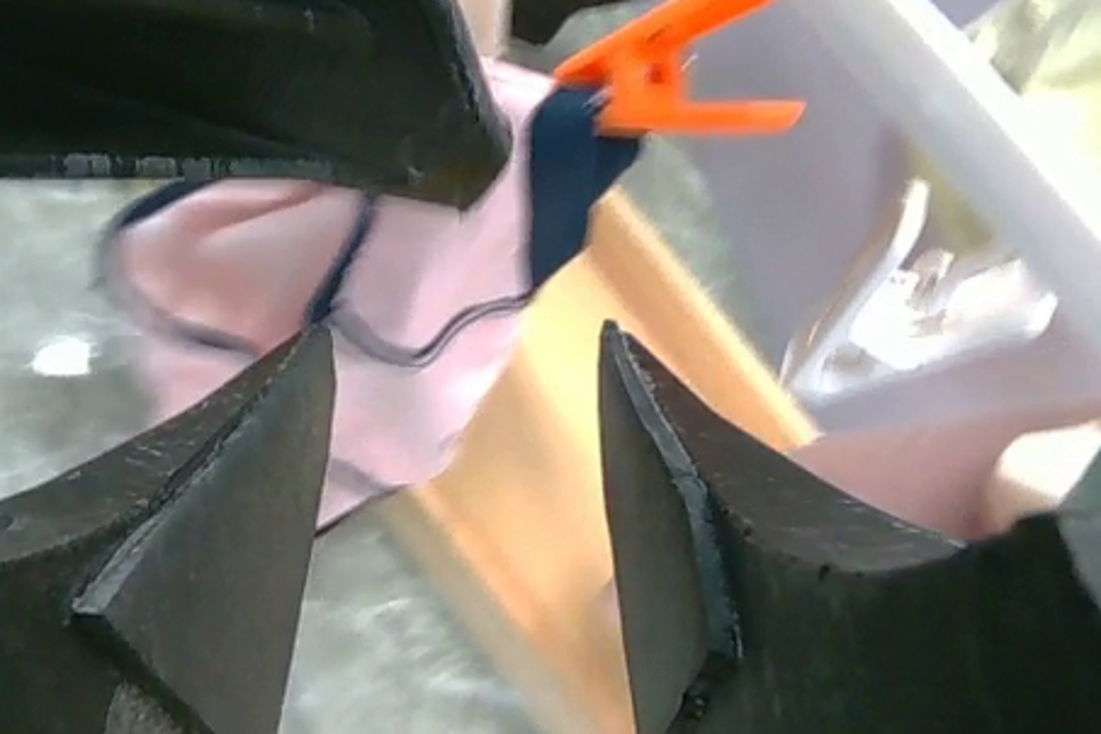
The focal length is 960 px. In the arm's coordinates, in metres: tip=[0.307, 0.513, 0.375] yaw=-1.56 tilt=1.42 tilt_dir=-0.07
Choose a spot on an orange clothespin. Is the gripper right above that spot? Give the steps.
Orange clothespin: pixel (672, 69)
Going straight down, the gripper lands at: (141, 631)
Gap right in the picture: about 0.040 m
Gap up in the picture: about 0.064 m
Picture right, in the arm's axes = (cos(yaw), sin(yaw)) = (cos(-1.56), sin(-1.56)) = (0.011, -1.000)
Picture up, in the arm's axes = (-sin(yaw), cos(yaw)) = (1.000, 0.011)
Move = gap right * picture right + gap up * picture up = 0.040 * (0.011, -1.000) + 0.064 * (1.000, 0.011) = (0.064, -0.039) m
Target = tip + move = (0.307, 0.513) + (0.064, -0.039) = (0.371, 0.474) m
Distance to move = sqrt(0.064^2 + (-0.039)^2) = 0.075 m
Lined up (within 0.02 m)? 0.075 >= 0.02, so no
